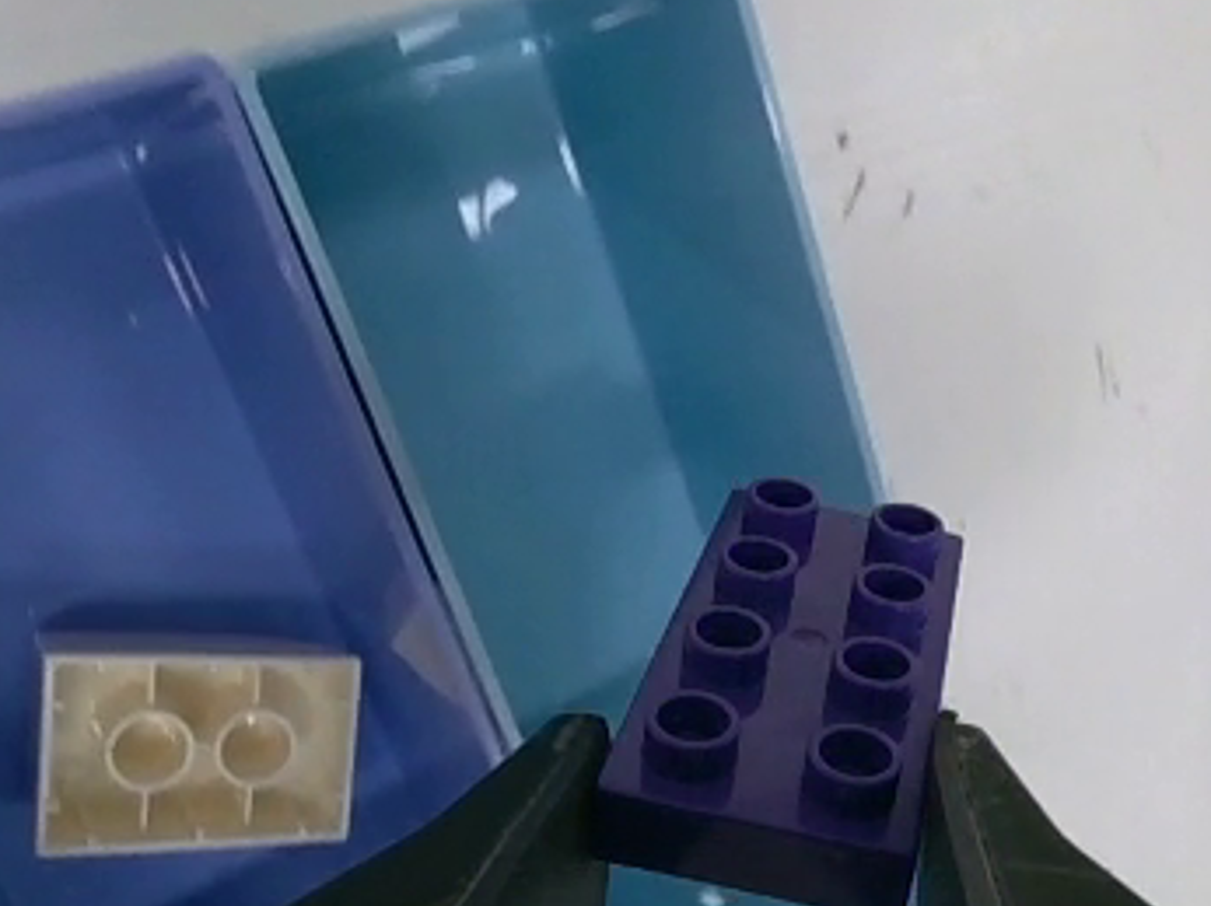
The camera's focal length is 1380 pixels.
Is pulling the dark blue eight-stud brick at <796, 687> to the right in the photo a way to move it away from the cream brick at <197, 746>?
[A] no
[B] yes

B

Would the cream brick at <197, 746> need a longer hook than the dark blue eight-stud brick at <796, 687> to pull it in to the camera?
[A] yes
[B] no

A

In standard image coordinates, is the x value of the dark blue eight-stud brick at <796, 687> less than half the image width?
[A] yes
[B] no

B

